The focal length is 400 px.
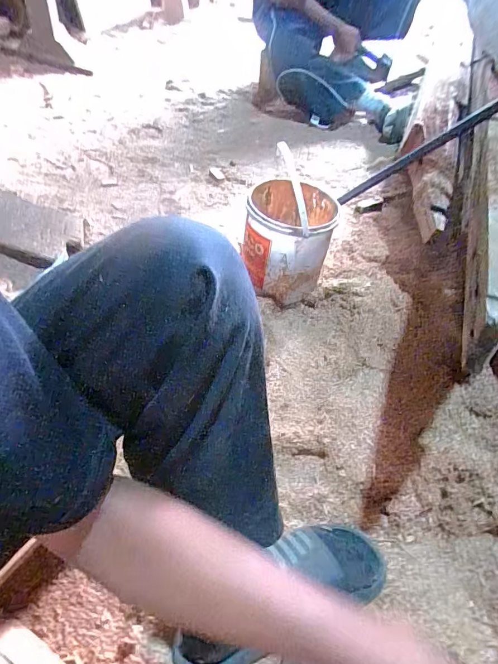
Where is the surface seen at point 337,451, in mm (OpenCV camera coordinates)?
(138, 186, 631)

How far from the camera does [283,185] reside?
2.725 ft

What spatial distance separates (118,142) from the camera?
136.9 centimetres

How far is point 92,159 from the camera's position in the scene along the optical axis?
126.4 centimetres

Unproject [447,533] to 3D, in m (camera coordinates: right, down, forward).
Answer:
(0.286, 0.291, 0.582)

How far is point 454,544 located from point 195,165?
1.167 metres

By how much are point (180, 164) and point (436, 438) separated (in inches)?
42.36

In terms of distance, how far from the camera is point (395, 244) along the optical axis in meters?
0.959

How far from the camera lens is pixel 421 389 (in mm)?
717

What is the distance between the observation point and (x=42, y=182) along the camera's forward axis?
3.805 ft

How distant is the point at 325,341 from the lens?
807mm

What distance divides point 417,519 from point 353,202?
0.820 meters

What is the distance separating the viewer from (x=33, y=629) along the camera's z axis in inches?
19.34

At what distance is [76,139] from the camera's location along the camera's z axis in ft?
4.418

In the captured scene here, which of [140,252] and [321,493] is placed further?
[321,493]

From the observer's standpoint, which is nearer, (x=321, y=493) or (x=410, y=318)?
(x=321, y=493)

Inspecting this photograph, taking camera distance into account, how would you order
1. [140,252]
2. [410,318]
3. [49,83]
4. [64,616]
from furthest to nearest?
[49,83], [410,318], [64,616], [140,252]

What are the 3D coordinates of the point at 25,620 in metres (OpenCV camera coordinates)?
(-0.273, 0.353, 0.495)

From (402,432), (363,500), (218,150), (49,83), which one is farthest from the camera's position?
(49,83)

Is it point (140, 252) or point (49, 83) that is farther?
point (49, 83)

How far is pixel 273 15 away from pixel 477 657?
69.91 inches

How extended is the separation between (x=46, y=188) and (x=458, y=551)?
1.261 meters

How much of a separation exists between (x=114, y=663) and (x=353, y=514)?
35.0 centimetres
